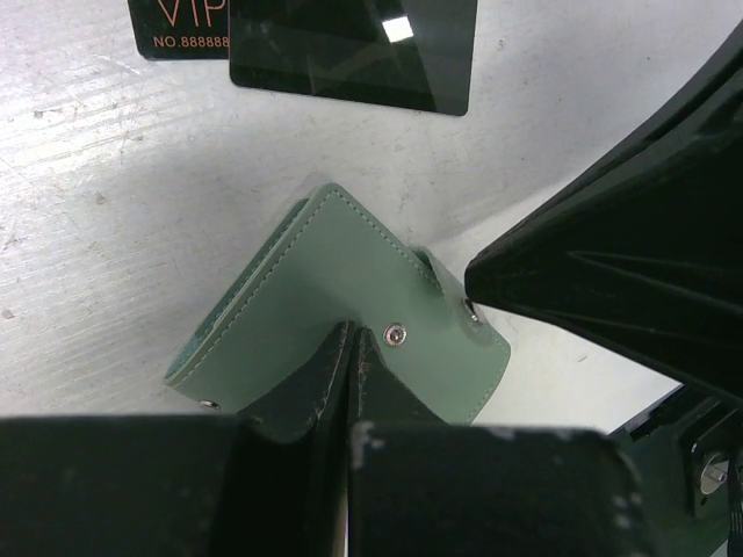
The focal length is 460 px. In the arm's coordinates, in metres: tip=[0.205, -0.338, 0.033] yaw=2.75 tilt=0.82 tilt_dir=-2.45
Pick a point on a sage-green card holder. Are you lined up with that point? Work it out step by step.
Sage-green card holder: pixel (331, 266)
Where the gripper would land if lowered straight down: (334, 323)
Gap right in the image: about -0.006 m
Gap up in the image: about 0.023 m
Image right, in the arm's axes = (cos(yaw), sin(yaw)) = (cos(2.75), sin(2.75)) = (-0.924, 0.382)
Image up, in the arm's axes = (-sin(yaw), cos(yaw)) = (-0.382, -0.924)
Move = gap right * image right + gap up * image up = -0.006 * (-0.924, 0.382) + 0.023 * (-0.382, -0.924) = (-0.003, -0.024) m
Goal = tip + move = (0.205, -0.338) + (-0.003, -0.024) = (0.202, -0.362) m
Distance to move = sqrt((-0.003)^2 + (-0.024)^2) = 0.024 m
Lined up (within 0.02 m)? 0.024 >= 0.02, so no
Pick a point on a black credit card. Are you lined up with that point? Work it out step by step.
Black credit card: pixel (174, 29)
Where the gripper would land if lowered straight down: (334, 323)
Gap right in the image: about -0.048 m
Gap up in the image: about 0.090 m
Image right, in the arm's axes = (cos(yaw), sin(yaw)) = (cos(2.75), sin(2.75)) = (-0.924, 0.382)
Image up, in the arm's axes = (-sin(yaw), cos(yaw)) = (-0.382, -0.924)
Move = gap right * image right + gap up * image up = -0.048 * (-0.924, 0.382) + 0.090 * (-0.382, -0.924) = (0.010, -0.101) m
Goal = tip + move = (0.205, -0.338) + (0.010, -0.101) = (0.215, -0.439) m
Distance to move = sqrt(0.010^2 + (-0.101)^2) = 0.101 m
Lined up (within 0.02 m)? 0.101 >= 0.02, so no
